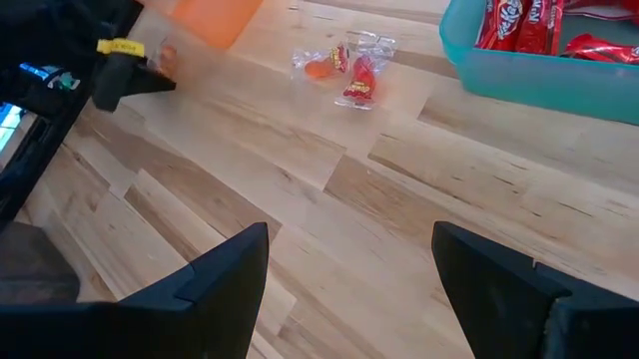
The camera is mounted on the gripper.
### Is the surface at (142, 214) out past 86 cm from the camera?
No

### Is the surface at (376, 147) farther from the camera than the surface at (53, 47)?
No

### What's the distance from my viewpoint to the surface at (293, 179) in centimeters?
Depth: 30.8 cm.

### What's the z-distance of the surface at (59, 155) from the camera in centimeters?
About 51.5 cm.

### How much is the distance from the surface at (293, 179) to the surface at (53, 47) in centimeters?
28.0 cm

